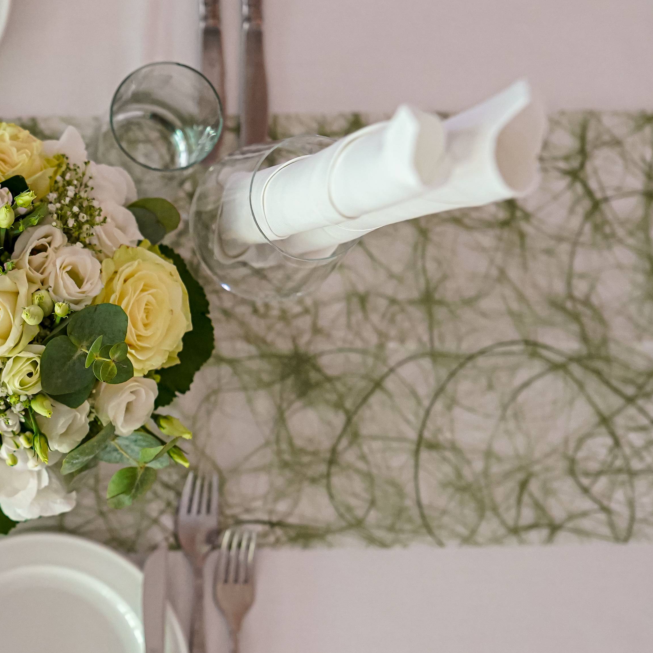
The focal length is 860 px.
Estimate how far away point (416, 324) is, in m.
0.64
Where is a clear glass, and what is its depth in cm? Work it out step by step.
Position in the image: (264, 255)
Edges: (238, 152), (270, 301)
Apparent span = √((270 - 238)² + (301 - 152)²) = 152 px
Actual span ≈ 9.4 cm
Depth = focal length · actual span / apparent span = 860 · 9.4 / 152 = 53.2 cm
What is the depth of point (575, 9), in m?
0.67
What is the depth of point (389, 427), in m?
0.64
